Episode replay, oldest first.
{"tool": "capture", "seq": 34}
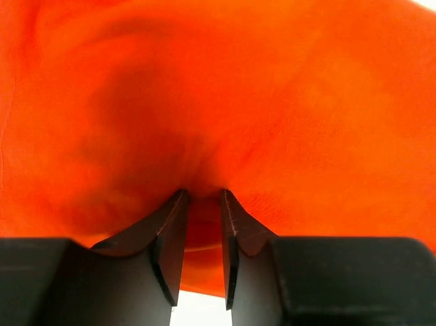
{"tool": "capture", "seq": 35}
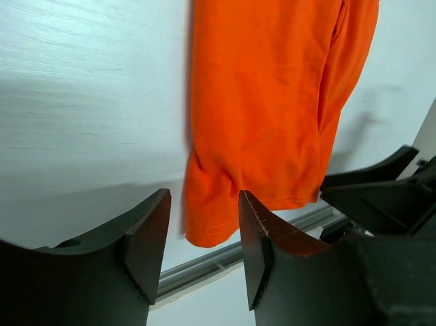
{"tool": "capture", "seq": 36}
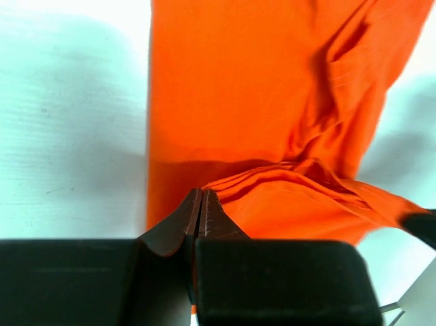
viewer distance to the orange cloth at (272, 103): 19.6 centimeters
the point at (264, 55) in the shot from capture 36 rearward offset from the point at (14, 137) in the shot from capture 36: 2.9 centimeters
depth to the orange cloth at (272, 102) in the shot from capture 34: 12.9 centimeters
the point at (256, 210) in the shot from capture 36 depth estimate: 23.6 centimeters
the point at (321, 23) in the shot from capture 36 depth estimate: 17.5 centimeters
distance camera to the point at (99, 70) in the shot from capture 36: 14.5 centimeters
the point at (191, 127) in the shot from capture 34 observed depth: 12.9 centimeters
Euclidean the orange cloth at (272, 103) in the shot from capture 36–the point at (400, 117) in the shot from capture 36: 15.9 centimeters
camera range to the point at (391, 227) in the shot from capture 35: 25.9 centimeters
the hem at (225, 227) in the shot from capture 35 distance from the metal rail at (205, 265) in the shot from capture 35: 6.5 centimeters
